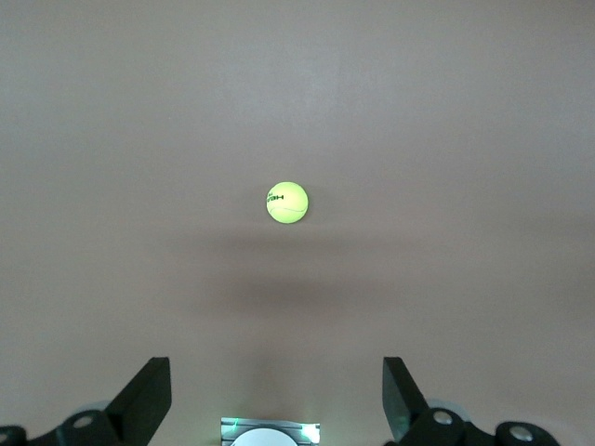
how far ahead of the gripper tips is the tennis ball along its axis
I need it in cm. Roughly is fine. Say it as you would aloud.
thirty-nine centimetres
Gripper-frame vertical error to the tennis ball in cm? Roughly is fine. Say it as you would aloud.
up: seven centimetres
